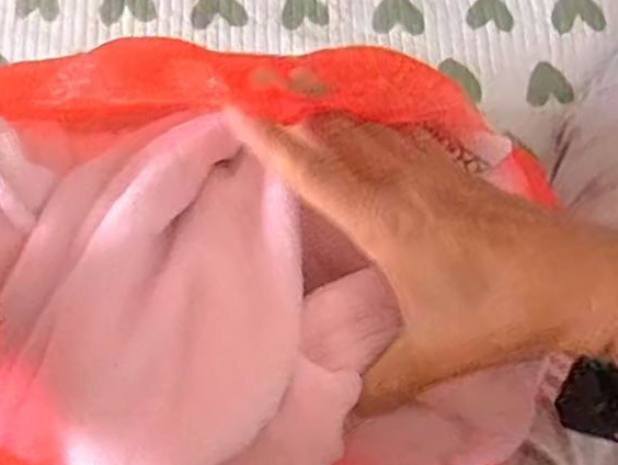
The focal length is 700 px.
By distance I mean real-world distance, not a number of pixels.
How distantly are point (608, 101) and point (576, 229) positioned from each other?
375 mm

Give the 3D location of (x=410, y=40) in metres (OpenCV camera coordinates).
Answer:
(0.093, -0.180, 0.679)

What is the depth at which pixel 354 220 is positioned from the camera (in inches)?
11.28

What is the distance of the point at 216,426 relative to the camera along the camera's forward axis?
0.900 ft

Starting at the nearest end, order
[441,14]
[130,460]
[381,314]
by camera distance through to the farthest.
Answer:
1. [130,460]
2. [381,314]
3. [441,14]

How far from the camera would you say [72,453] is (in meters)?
0.276

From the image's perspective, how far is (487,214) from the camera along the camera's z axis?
0.939ft

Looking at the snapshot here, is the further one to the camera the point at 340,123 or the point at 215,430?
the point at 340,123

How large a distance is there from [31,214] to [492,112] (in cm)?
48.3

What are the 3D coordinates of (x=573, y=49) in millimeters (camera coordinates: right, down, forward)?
(246, -169, 689)

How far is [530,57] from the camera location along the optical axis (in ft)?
2.231

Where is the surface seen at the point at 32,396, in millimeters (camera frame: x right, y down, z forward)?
(-117, 70, 282)

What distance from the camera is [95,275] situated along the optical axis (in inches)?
11.15

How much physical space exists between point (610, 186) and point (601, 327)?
31.4cm

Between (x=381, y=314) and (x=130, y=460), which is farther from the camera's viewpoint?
(x=381, y=314)

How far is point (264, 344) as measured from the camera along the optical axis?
0.286m

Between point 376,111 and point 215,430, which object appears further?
point 376,111

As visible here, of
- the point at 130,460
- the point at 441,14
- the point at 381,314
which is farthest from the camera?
the point at 441,14

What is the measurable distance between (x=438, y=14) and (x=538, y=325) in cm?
48.5

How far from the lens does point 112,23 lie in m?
0.658

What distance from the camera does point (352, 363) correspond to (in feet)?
0.967

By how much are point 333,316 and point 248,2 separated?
45.8cm

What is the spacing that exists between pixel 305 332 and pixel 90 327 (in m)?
0.089
